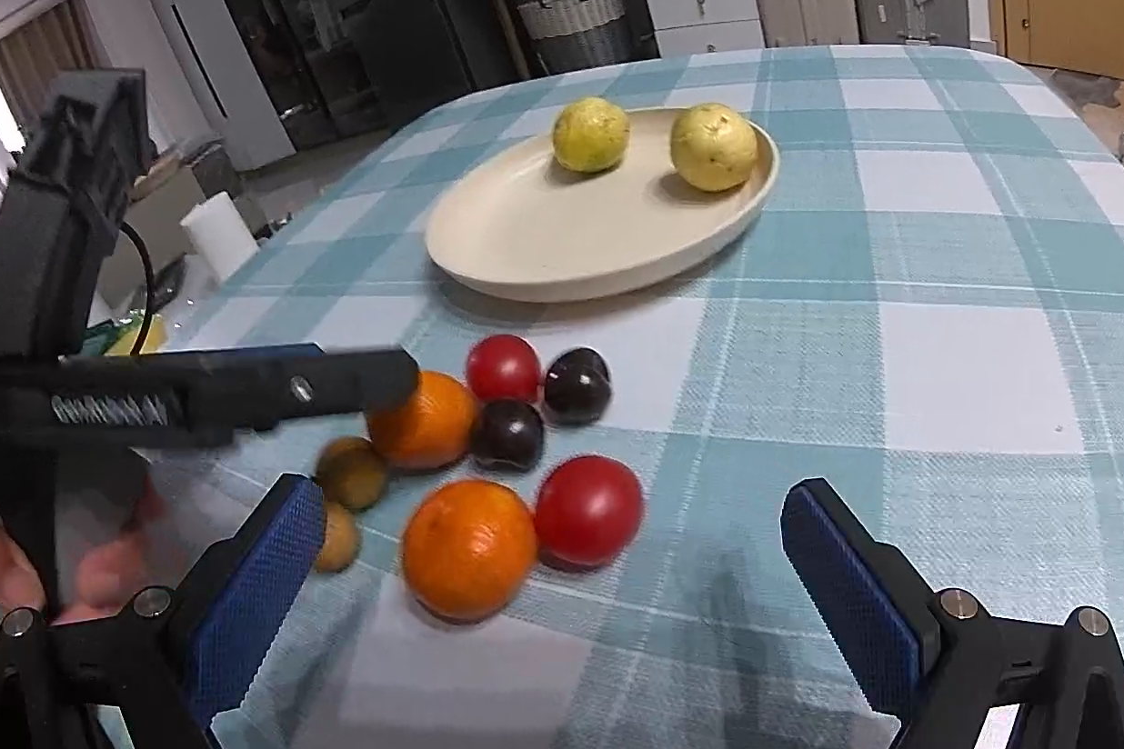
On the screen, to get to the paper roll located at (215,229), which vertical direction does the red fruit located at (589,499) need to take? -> up
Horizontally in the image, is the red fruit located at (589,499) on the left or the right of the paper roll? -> right
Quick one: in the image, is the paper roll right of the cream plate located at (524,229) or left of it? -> left
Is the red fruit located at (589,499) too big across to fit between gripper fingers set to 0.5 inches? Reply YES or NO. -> YES
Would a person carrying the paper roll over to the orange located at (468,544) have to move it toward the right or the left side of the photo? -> right
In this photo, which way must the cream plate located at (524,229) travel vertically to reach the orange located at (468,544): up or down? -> down
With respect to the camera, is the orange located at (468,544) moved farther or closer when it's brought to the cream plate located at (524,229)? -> farther
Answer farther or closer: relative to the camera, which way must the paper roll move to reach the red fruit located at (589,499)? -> closer
